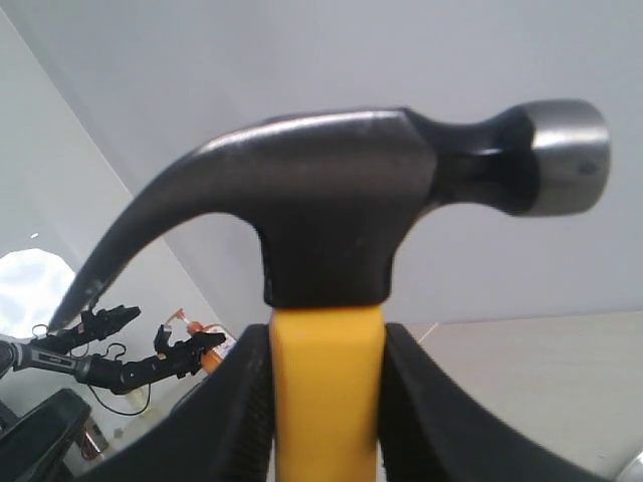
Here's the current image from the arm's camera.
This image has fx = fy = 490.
(1) Guess how far the hammer at (337, 206) is from the lens.
Solution: Looks like 8.6 centimeters.
(2) Find the depth of pixel (218, 347).
Solution: That's 109.4 centimeters.
(3) How much farther from the viewer is pixel (175, 94) than pixel (325, 185)?
Solution: That's about 96.9 centimeters.
(4) how far is pixel (589, 189) from the hammer at (337, 206) in real life
Solution: Straight line: 4.2 centimeters.
(5) Not the pixel distance, the real one: how far is pixel (294, 228) from pixel (218, 347)?
Solution: Straight line: 106.5 centimeters.
(6) What is the distance between the camera and pixel (221, 460)?
Solution: 6.5 centimeters from the camera.
(7) Determine the distance from pixel (325, 185) to pixel (383, 265).
Solution: About 2.0 centimeters.
